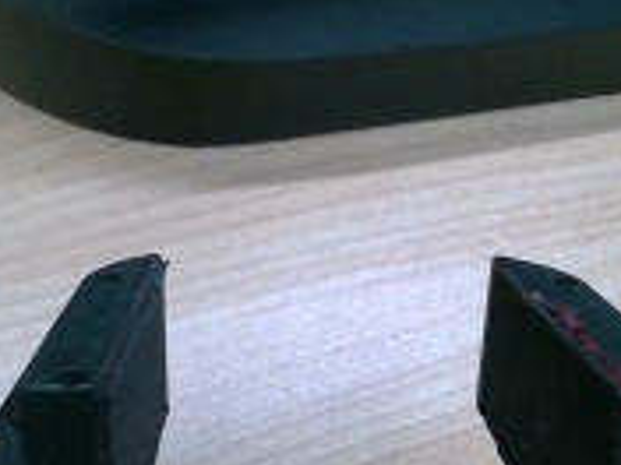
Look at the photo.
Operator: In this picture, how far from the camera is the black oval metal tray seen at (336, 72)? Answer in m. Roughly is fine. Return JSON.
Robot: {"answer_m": 0.19}
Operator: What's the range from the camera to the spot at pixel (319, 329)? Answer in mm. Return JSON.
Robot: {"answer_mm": 174}
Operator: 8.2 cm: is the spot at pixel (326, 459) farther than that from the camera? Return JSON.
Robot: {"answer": true}
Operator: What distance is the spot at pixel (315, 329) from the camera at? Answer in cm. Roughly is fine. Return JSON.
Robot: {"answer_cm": 17}
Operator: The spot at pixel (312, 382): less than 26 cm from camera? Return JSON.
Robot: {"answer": true}
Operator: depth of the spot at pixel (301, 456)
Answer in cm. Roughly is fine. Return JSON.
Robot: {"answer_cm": 15}
